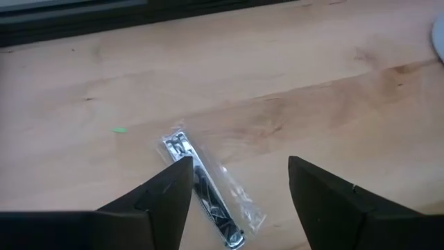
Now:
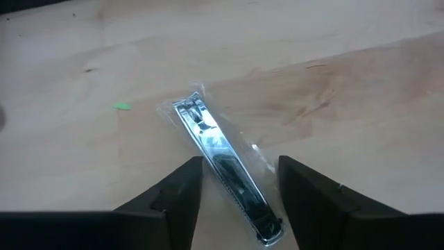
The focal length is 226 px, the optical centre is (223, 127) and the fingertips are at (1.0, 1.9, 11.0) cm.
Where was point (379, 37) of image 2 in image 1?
[316, 78]
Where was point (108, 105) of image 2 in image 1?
[107, 129]
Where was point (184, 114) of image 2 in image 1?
[171, 147]
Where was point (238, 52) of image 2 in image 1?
[212, 88]
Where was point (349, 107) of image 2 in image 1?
[296, 130]
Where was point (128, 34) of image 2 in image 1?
[122, 69]
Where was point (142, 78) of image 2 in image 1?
[135, 107]
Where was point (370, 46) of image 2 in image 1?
[309, 85]
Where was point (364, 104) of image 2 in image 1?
[307, 128]
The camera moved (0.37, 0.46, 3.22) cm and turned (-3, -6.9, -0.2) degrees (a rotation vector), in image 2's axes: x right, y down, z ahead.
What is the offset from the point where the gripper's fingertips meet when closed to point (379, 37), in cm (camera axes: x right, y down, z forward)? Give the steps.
Same point in image 1: (316, 78)
Lens distortion: small
Without the rotation = (316, 78) rotated by (3, 6.9, 0.2) degrees = (351, 62)
Disparity in x = 351 - 379 = -28 px
Pixels from centre = 351 - 223 = 128 px
Depth = (focal length × move right - pixels from centre × move ahead) / disparity = (226 × 0.37 - 128 × 3.22) / (-28) = (83.62 - 412.16) / (-28) = -328.54 / (-28) = 11.7 cm
Right of the camera = (x - centre x) × depth / focal length = (379 - 223) × 11.7 / 226 = 8.1 cm
Down from the camera = (y - centre y) × depth / focal length = (37 - 127) × 11.7 / 226 = -4.7 cm
From the fingertips = (right, down, depth) - fingertips = (8.1, -4.7, 11.7) - (1.0, 1.9, 11.0) = (7.1, -6.6, 0.7) cm
Between the fingers? no
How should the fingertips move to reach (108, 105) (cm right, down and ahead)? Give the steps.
Same point in image 1: (107, 129)
Lens distortion: small
Without the rotation = (107, 129) rotated by (3, 6.9, 0.2) degrees = (139, 117)
Disparity in x = 139 - 108 = 31 px
Pixels from centre = 139 - 223 = -84 px
Depth = (focal length × move right - pixels from centre × move ahead) / disparity = (226 × 0.37 - (-84) × 3.22) / 31 = (83.62 - (-270.48)) / 31 = 354.1 / 31 = 11.4 cm
Right of the camera = (x - centre x) × depth / focal length = (108 - 223) × 11.4 / 226 = -5.8 cm
Down from the camera = (y - centre y) × depth / focal length = (105 - 127) × 11.4 / 226 = -1.1 cm
From the fingertips = (right, down, depth) - fingertips = (-5.8, -1.1, 11.4) - (1.0, 1.9, 11.0) = (-6.8, -3.0, 0.4) cm
Between the fingers? no
